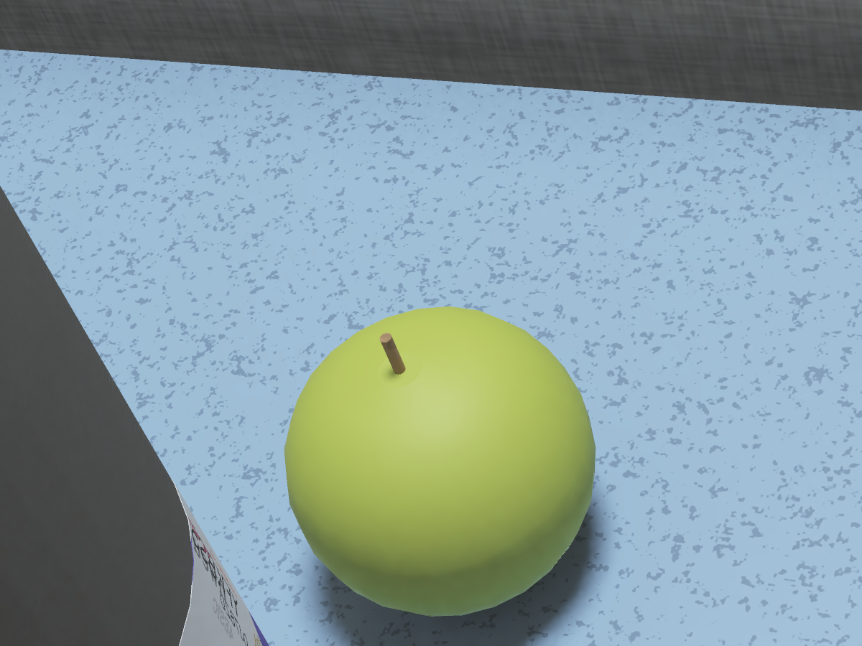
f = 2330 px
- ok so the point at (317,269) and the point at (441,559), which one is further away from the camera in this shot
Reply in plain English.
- The more distant is the point at (317,269).
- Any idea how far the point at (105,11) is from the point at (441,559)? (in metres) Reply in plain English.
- About 0.305 m apart.
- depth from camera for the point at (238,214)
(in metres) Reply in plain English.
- About 0.613 m.
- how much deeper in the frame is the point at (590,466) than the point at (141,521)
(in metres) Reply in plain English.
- It's 0.174 m deeper.
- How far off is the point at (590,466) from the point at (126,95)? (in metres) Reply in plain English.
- Looks like 0.230 m.
